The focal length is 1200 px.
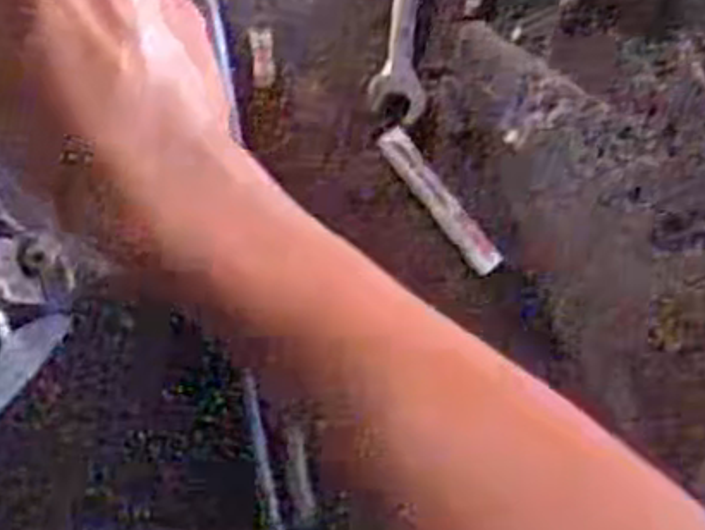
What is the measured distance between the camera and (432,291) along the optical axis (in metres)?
0.70

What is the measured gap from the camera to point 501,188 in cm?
67.8

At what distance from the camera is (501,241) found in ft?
2.22

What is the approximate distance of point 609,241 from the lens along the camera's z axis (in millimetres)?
654

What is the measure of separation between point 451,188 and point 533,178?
0.06 m

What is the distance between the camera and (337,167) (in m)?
0.70

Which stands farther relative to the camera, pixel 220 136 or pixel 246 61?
pixel 246 61

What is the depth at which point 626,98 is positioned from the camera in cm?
64.8

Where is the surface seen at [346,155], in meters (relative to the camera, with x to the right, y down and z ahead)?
(-0.003, -0.064, 0.701)

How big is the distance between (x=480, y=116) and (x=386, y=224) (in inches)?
3.29

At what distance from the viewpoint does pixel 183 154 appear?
38.4cm

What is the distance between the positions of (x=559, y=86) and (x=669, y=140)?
0.07 m

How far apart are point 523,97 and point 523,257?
0.296 ft

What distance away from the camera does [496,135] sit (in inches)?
26.69

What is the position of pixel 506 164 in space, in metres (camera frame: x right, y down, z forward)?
(0.087, -0.057, 0.673)

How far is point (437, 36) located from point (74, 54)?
1.163 ft

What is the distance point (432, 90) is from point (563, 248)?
12.3 cm

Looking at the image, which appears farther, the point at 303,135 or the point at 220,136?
the point at 303,135

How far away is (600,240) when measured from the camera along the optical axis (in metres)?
0.66

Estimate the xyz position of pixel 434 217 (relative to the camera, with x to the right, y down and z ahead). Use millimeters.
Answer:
(47, -27, 688)
